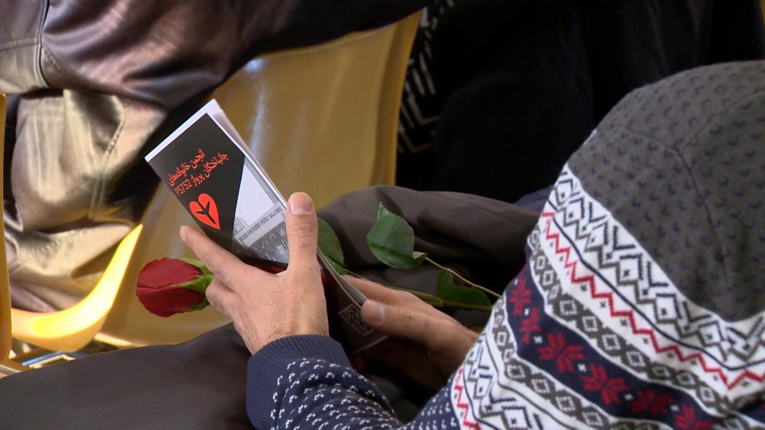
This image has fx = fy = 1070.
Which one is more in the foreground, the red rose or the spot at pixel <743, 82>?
the spot at pixel <743, 82>
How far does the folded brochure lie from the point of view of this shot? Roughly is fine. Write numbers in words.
seven hundred forty-eight millimetres
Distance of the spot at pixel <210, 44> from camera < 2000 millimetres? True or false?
true
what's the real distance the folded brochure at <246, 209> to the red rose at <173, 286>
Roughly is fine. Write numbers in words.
ninety-one millimetres
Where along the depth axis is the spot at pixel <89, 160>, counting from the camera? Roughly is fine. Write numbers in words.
one thousand one hundred fifty-four millimetres
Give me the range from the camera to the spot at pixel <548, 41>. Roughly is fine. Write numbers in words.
one thousand one hundred twenty millimetres
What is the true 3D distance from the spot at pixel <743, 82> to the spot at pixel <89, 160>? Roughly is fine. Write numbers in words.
seven hundred ninety-three millimetres
